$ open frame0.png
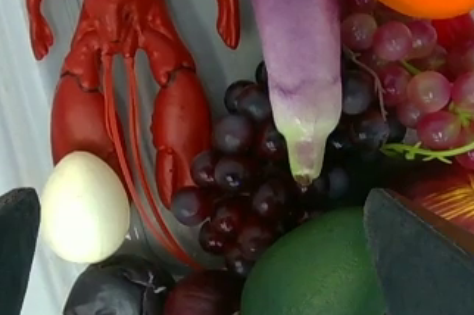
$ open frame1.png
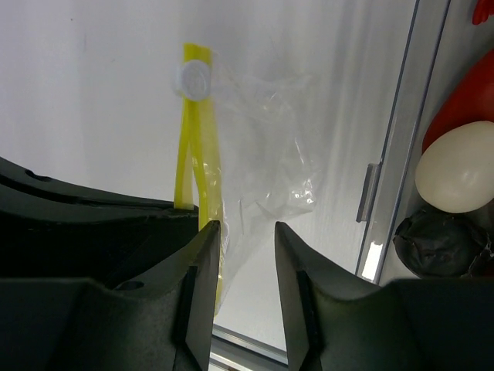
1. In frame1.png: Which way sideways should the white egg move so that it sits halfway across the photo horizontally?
left
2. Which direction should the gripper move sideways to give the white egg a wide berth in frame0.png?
right
